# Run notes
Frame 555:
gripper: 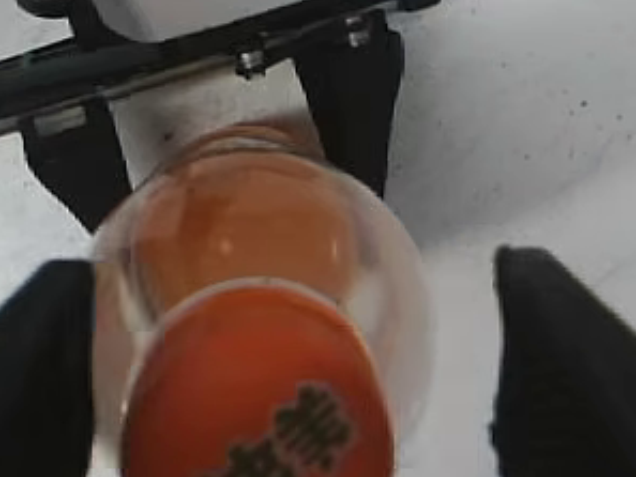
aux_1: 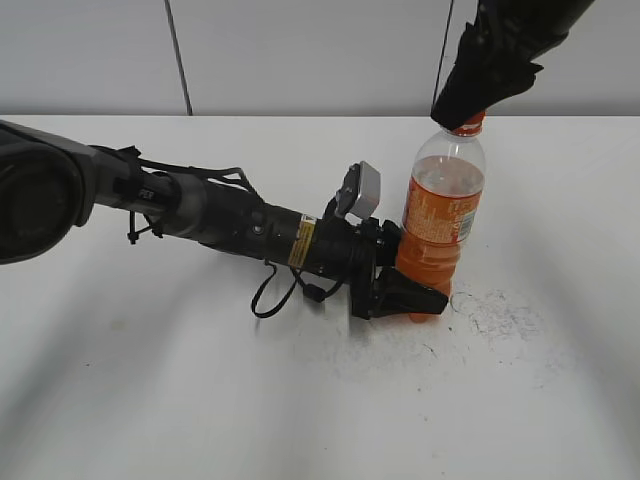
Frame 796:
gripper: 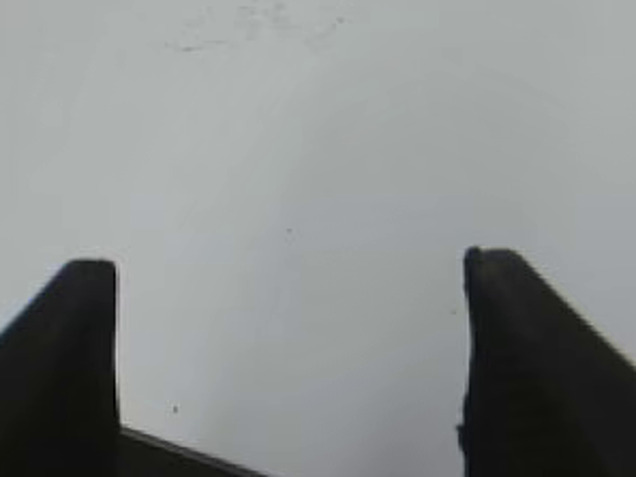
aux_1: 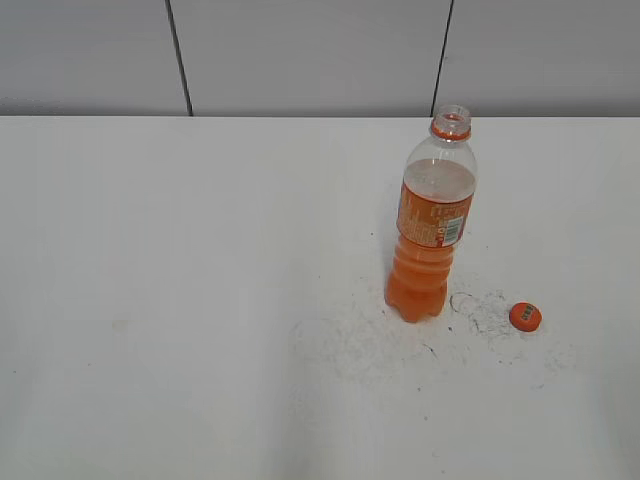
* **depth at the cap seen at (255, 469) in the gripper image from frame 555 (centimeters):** 10.8
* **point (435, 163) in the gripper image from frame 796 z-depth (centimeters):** 34.0
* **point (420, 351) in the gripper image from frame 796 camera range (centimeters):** 32.0
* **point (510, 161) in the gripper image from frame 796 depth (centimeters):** 34.4
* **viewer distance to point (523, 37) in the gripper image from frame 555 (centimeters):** 33.9
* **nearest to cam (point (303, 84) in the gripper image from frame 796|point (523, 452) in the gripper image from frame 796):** point (523, 452) in the gripper image from frame 796
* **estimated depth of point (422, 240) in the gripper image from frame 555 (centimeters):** 34.7
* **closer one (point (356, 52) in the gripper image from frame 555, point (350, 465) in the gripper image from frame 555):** point (350, 465) in the gripper image from frame 555
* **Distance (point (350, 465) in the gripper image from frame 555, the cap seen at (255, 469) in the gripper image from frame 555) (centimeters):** 0.9
